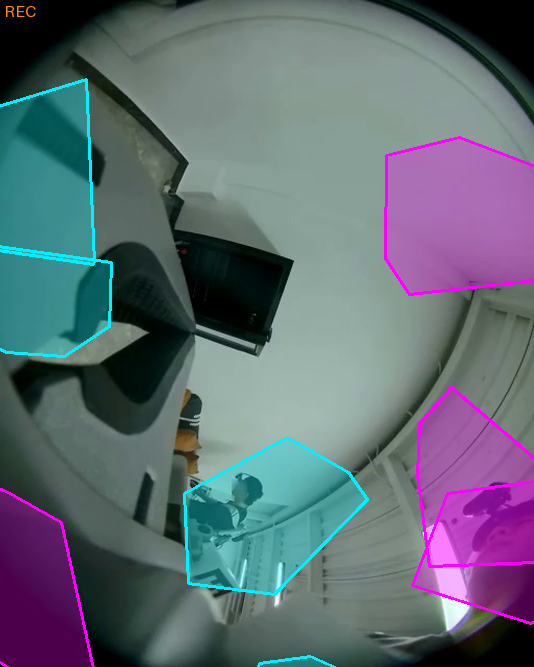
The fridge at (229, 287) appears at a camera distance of 98 centimetres.
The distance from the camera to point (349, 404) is 127 centimetres.
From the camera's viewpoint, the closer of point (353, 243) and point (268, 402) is point (353, 243).
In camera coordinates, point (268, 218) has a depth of 92 centimetres.
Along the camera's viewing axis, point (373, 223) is 84 centimetres out.
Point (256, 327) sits 76 centimetres from the camera.
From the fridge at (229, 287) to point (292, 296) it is 42 centimetres.
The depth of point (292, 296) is 106 centimetres.
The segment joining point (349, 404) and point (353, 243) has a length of 132 centimetres.
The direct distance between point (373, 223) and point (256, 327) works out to 108 centimetres.
